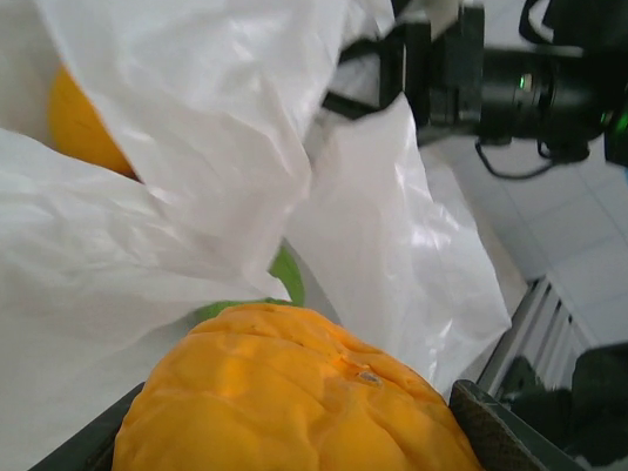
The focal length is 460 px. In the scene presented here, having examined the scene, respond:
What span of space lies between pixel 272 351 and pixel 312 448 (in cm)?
1.9

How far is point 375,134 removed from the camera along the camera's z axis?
178mm

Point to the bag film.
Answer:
(196, 94)

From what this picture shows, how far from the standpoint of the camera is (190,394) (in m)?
0.072

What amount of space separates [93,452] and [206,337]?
0.026 metres

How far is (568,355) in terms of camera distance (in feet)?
2.157

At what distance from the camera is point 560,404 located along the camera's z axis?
42.2 cm

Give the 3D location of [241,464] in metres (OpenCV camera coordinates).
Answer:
(-0.010, 0.032, 0.063)

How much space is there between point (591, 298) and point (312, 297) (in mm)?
538

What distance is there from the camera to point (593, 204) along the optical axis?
65.6 centimetres

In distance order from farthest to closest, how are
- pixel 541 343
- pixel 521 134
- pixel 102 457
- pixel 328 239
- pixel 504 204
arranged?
pixel 504 204 > pixel 541 343 > pixel 521 134 > pixel 328 239 > pixel 102 457

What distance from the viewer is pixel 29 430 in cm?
21.7

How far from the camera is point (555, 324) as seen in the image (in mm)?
674

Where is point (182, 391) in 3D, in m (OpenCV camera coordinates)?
(-0.021, 0.025, 0.073)

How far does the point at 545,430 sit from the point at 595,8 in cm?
35.5

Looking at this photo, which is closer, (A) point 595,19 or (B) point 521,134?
(A) point 595,19

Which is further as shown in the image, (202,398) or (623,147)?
(623,147)

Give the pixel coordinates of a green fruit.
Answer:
[290, 278]

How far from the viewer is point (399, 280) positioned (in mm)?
187
